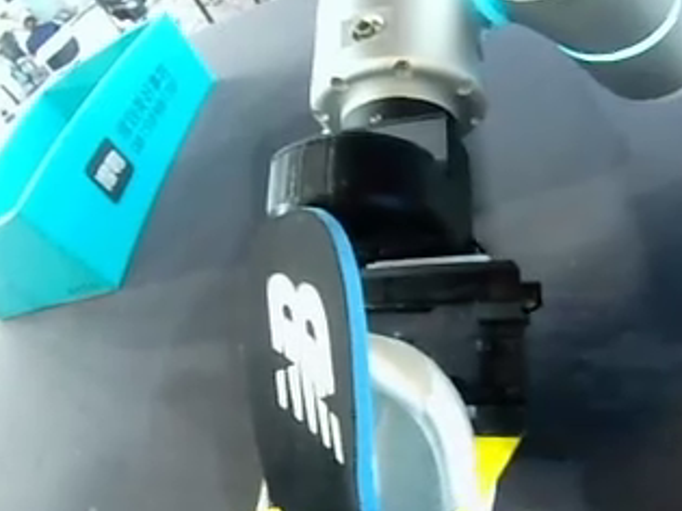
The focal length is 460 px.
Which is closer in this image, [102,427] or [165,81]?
[102,427]

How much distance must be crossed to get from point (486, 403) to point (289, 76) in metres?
0.482

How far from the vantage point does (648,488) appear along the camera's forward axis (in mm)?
171

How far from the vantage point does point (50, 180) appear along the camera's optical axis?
35.7 cm

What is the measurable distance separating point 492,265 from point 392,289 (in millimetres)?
47

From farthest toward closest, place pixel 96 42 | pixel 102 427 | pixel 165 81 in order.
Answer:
pixel 96 42 → pixel 165 81 → pixel 102 427

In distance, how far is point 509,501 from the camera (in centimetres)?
19.7

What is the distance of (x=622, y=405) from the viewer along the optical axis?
0.202m

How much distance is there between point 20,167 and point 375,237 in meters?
0.680

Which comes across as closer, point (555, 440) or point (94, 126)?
point (555, 440)

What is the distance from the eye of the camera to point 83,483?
30.6 centimetres

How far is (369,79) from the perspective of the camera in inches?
8.44

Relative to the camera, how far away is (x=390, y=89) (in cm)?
21.1

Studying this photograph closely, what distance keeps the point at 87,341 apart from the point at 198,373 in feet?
0.549

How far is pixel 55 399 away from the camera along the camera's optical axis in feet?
1.238

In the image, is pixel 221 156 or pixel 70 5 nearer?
pixel 221 156

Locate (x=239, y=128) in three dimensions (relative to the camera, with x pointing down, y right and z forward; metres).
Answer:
(-0.149, -0.117, 0.508)

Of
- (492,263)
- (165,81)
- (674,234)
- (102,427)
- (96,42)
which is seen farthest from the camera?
(96,42)

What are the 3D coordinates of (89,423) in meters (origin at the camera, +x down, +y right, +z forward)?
(0.136, -0.224, 0.340)

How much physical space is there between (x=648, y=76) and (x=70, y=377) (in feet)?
1.737

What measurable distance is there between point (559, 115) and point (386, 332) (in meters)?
0.261

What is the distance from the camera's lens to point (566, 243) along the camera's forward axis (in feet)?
0.896

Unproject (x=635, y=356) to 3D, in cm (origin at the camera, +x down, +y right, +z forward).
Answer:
(5.0, 16.5, 21.5)
